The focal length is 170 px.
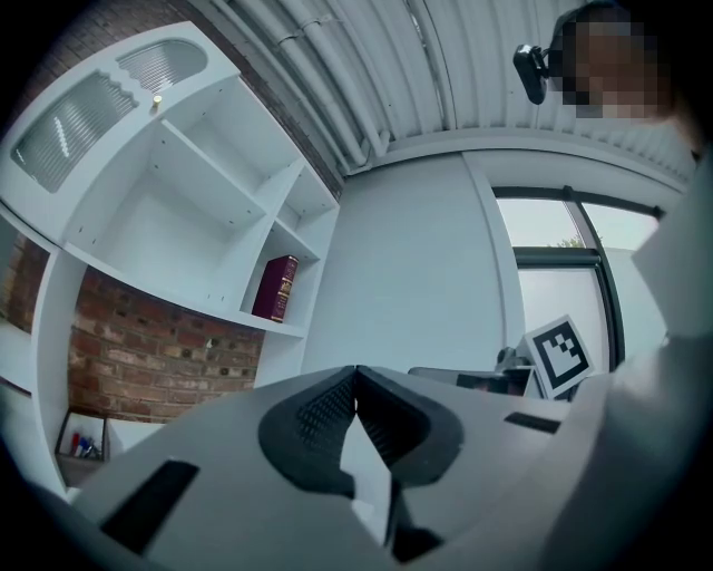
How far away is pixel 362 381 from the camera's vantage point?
0.316 feet

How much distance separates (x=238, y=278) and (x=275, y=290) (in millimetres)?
132

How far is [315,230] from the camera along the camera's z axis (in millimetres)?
776

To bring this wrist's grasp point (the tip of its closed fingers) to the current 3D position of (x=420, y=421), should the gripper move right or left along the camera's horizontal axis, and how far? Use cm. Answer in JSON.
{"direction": "right", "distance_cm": 1.8}

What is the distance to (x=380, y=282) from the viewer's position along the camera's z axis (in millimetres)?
908

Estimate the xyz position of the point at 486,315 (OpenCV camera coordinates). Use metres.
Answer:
(0.576, 0.133, 0.629)

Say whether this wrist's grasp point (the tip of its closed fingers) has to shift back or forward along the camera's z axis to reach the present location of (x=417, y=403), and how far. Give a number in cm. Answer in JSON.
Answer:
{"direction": "back", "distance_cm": 5.0}

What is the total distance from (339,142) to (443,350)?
61.45 inches

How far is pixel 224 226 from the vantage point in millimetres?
520

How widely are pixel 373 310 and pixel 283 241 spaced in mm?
543

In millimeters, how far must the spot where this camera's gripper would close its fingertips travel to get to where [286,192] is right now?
594

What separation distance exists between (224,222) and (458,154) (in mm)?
1665

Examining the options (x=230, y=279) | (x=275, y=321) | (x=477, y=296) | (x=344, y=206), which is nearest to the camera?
(x=230, y=279)

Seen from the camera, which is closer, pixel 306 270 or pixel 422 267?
pixel 306 270

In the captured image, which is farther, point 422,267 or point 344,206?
point 344,206

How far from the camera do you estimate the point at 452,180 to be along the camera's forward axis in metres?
0.968

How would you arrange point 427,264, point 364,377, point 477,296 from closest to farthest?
point 364,377 < point 477,296 < point 427,264

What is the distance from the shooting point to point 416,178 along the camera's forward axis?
1.100 m

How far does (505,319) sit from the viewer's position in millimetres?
571

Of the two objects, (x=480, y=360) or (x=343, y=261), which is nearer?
(x=480, y=360)

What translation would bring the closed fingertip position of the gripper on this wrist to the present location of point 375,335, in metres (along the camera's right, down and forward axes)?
(0.092, 0.196, 0.701)

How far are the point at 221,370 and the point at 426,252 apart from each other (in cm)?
111.2

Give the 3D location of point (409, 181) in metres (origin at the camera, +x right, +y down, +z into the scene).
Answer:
(0.403, -0.782, 1.119)

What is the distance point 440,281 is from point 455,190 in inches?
26.59

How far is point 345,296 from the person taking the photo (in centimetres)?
97.2

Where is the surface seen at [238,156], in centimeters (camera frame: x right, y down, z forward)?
(-48.6, -53.4, 51.4)

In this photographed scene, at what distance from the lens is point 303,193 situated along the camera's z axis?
0.716 metres
